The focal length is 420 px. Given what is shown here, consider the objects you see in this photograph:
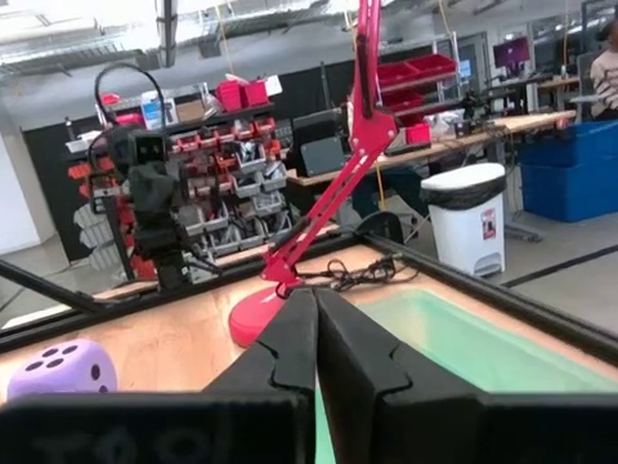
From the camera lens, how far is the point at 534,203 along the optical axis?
323.7cm

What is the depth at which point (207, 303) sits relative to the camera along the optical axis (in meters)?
0.695

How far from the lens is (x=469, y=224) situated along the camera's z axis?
229.4 cm

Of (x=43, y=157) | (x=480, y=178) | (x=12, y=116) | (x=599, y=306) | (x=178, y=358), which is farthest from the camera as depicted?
(x=12, y=116)

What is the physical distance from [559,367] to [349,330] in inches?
13.45

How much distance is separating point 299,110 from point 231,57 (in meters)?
1.007

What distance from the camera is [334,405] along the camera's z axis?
8.4 cm

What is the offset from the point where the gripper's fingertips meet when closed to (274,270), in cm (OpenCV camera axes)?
(-4.8, 3.2, 45.4)

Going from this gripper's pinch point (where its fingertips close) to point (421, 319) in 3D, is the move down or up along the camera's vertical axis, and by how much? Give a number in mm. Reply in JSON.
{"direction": "down", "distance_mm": 75}

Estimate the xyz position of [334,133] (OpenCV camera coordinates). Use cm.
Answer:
(13.6, -55.6, 238.3)

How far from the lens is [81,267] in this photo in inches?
147.08

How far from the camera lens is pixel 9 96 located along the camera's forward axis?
4469mm

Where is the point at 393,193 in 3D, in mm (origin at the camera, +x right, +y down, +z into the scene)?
(567, -259, 2911)

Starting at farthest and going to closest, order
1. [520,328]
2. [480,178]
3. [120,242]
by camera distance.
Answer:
[120,242] → [480,178] → [520,328]

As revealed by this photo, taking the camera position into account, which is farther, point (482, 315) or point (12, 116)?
point (12, 116)

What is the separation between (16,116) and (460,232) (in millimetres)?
4908

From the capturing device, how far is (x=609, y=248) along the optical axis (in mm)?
2490

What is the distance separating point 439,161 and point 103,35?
372.8cm

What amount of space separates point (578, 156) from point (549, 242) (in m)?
0.615

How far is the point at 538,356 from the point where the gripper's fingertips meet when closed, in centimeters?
32.6

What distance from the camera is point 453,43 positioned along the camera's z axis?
4.963 m

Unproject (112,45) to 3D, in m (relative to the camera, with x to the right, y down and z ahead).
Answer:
(-2.152, -2.040, 4.378)

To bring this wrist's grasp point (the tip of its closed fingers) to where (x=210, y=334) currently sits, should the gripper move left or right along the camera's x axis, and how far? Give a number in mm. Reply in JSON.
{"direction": "left", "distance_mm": 141}

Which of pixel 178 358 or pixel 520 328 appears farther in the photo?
pixel 178 358

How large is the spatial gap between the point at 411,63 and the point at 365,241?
4351 mm

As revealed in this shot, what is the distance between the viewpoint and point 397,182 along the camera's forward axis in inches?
110.08

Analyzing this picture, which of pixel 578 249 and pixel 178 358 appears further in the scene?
pixel 578 249
